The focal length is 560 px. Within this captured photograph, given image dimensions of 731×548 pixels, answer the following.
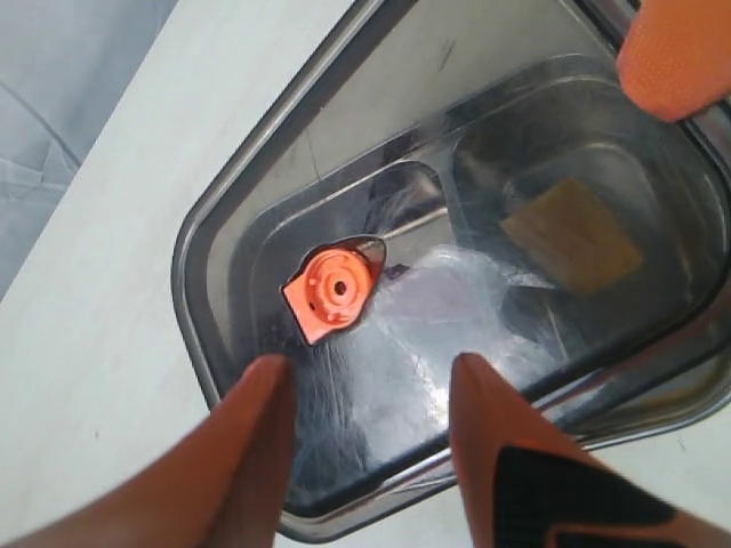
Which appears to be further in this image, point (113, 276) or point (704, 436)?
point (113, 276)

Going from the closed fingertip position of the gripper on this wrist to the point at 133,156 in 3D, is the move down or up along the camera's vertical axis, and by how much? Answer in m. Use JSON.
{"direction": "up", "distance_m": 0.114}

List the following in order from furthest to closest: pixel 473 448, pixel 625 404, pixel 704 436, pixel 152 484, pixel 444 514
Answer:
pixel 444 514 → pixel 704 436 → pixel 625 404 → pixel 473 448 → pixel 152 484

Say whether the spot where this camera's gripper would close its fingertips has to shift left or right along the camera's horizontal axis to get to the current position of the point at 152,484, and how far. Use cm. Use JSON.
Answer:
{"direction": "left", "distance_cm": 2.8}

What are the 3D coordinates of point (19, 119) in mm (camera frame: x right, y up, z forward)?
(-336, 126, 556)

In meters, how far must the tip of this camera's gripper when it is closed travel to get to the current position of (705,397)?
0.121

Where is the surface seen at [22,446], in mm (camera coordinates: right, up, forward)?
(-288, -168, 479)

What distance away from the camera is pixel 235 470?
7.6 cm

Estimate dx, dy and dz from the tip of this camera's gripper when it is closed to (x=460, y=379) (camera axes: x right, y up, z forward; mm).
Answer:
(17, 7, -14)

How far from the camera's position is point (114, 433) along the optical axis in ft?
1.365

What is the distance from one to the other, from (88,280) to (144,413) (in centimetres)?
15.0

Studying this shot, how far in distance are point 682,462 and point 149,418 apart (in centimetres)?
33.0

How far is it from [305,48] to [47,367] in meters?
0.348

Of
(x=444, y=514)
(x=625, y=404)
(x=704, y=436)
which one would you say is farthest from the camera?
(x=444, y=514)

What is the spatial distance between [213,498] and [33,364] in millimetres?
520

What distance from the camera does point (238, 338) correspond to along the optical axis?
0.920ft

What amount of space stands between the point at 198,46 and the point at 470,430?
47.8 centimetres

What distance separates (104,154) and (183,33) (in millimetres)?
135

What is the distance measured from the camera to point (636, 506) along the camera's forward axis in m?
0.066

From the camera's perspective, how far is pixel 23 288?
55.3 cm

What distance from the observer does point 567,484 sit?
7.1 centimetres

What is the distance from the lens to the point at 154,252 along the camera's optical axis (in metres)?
0.450

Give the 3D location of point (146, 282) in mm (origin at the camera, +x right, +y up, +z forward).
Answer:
(-171, -27, 445)

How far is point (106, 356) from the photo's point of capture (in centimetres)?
44.7

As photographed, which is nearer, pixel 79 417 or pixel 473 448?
pixel 473 448

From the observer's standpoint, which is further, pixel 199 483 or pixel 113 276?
pixel 113 276

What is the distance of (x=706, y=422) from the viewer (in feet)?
0.725
